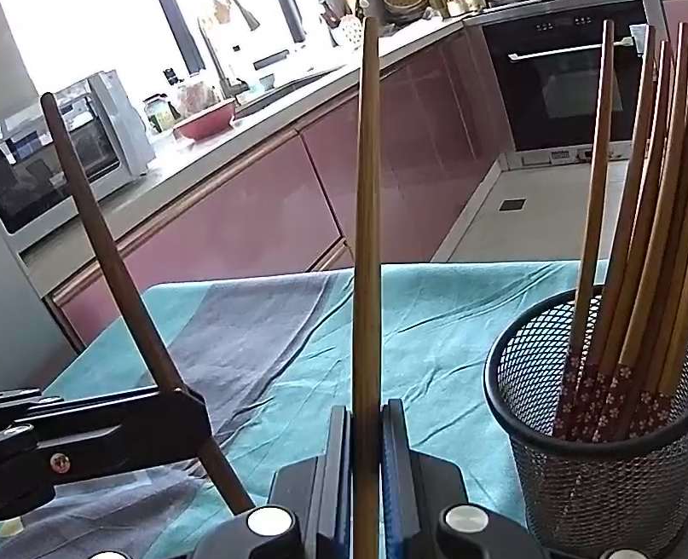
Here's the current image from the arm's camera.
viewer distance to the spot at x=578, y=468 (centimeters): 14.6
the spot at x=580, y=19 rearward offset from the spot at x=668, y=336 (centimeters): 173.5
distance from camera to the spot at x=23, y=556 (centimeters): 29.8
